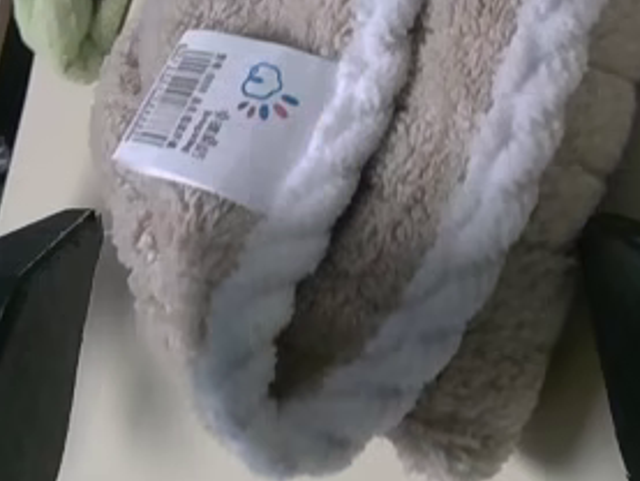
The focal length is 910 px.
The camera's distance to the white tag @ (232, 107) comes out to 137 millimetres.
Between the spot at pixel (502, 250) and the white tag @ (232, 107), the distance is 45 millimetres.
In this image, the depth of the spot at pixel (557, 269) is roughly 129 millimetres.
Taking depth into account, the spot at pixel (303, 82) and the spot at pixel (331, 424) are 50 millimetres apart.
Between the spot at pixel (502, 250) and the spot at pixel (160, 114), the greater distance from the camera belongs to the spot at pixel (160, 114).
